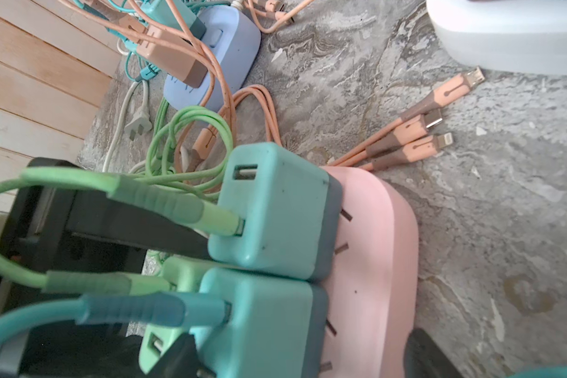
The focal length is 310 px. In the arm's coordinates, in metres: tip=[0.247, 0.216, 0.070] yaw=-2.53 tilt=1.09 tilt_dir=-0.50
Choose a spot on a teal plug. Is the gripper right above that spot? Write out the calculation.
Teal plug: at (260, 347)
Spot straight below the gripper: (323, 346)
Gap right in the image ≈ -0.006 m
Gap up in the image ≈ 0.000 m
Image right, in the arm's axes = (cos(yaw), sin(yaw)) = (cos(-2.53), sin(-2.53)) = (-0.819, -0.574)
Image up, in the arm's axes = (-sin(yaw), cos(yaw)) = (0.574, -0.819)
Move = gap right × image right + gap up × image up = -0.006 × (-0.819, -0.574) + 0.000 × (0.574, -0.819) = (0.005, 0.003) m
Goal = tip + move = (0.247, 0.216) + (0.005, 0.003) = (0.252, 0.219) m
Length of the move = √(0.005² + 0.003²) = 0.006 m
Lined up (within 0.02 m)? 0.006 < 0.02, so yes
